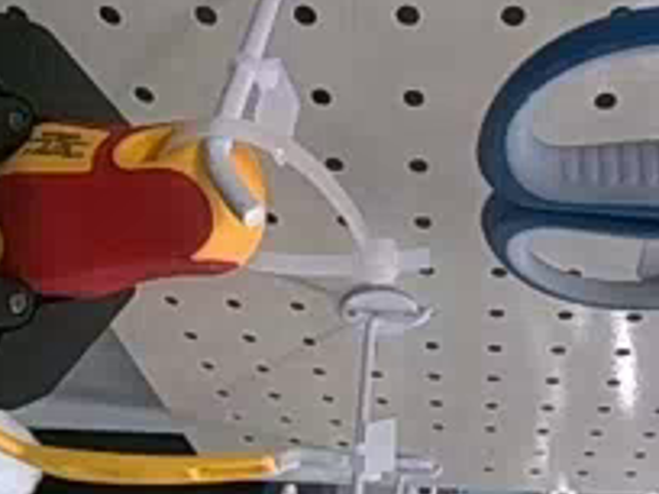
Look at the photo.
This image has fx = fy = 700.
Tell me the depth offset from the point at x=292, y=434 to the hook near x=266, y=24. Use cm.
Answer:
Something like -28.0 centimeters.
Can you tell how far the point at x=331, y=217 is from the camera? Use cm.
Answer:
It's roughly 26.3 centimeters from the lens.
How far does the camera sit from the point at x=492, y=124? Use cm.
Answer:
Close to 10.7 centimeters.
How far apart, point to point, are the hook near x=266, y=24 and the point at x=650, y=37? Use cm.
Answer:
Approximately 8.0 centimeters.
